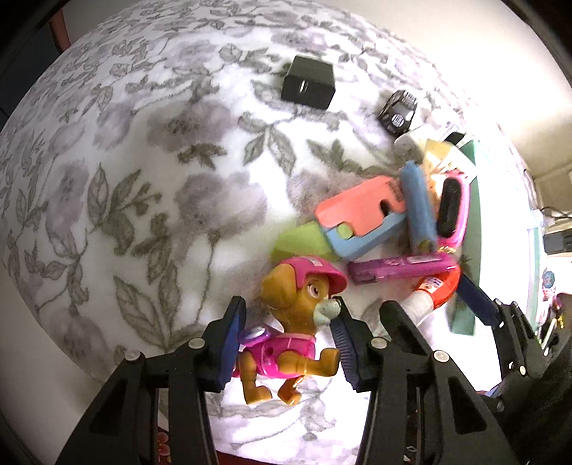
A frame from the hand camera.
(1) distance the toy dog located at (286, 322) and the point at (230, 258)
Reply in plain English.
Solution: Estimated: 5.7 cm.
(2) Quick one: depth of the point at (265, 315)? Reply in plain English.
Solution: 13.1 cm from the camera.
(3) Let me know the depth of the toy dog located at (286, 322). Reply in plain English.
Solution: Approximately 9.6 cm.
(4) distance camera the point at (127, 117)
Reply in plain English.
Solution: The depth is 13.3 cm.
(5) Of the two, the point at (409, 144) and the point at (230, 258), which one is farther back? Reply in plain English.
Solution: The point at (409, 144) is more distant.
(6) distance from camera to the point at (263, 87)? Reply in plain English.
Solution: Around 16.0 cm.
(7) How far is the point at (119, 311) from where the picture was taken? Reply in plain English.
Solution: Roughly 11.3 cm from the viewpoint.
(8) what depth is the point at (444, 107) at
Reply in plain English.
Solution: Close to 21.5 cm.
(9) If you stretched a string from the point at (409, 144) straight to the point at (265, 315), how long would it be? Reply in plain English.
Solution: Somewhere around 18.1 cm.
